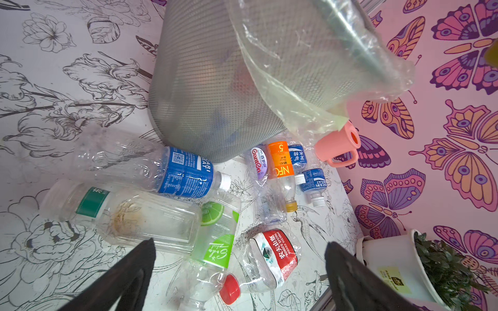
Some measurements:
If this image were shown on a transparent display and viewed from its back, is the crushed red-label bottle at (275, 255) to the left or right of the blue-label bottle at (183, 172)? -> left
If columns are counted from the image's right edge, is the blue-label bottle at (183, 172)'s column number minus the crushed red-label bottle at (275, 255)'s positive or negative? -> positive
